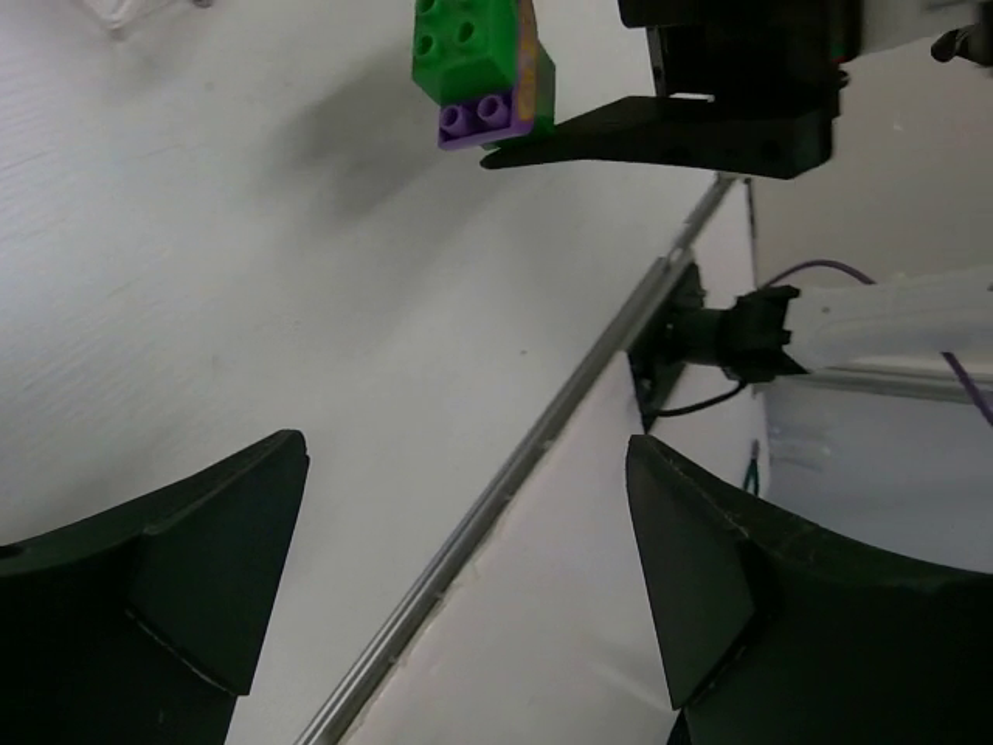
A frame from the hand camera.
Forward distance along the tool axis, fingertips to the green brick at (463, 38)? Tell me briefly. Close to 5.2 inches.
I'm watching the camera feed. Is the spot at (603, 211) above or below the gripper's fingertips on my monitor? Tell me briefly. The spot at (603, 211) appears above the gripper's fingertips in the photo.
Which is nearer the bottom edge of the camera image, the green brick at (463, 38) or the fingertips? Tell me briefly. The fingertips are nearer the bottom of the camera image than the green brick at (463, 38).
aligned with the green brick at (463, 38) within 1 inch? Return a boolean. False
